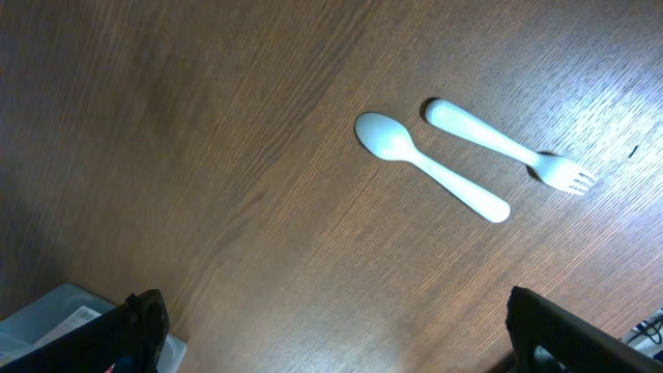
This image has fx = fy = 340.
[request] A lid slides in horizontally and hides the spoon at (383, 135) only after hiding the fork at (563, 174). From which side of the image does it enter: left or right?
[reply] Right
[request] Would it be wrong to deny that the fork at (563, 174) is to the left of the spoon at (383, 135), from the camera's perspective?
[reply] No
